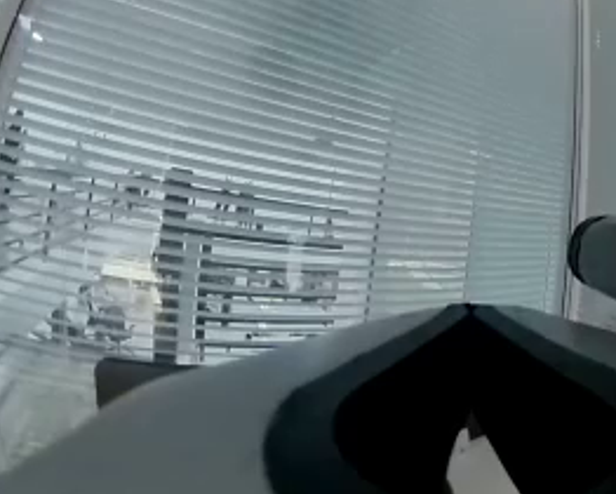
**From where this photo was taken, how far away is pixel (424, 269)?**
Approximately 68.5 centimetres.

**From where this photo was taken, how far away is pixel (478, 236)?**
Approximately 70.6 centimetres.

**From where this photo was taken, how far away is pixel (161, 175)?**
Approximately 55.7 centimetres.

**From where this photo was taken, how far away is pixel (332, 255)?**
Approximately 63.8 centimetres.

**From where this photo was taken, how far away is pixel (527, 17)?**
Approximately 65.0 centimetres.

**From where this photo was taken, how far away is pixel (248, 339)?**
Approximately 62.8 centimetres.

